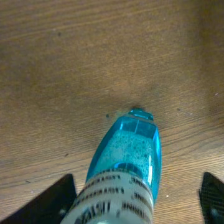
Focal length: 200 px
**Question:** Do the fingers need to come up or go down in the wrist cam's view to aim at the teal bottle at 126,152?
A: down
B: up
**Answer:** B: up

